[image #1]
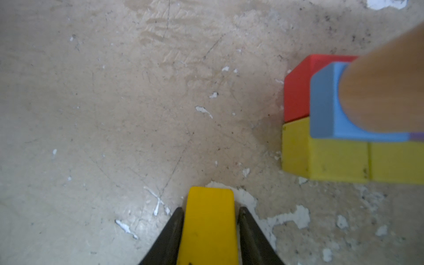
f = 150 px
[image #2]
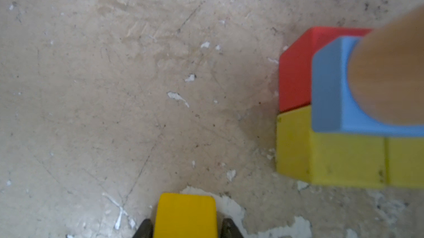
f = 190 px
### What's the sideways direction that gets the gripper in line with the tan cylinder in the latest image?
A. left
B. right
B. right

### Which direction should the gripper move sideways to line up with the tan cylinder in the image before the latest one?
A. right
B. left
A. right

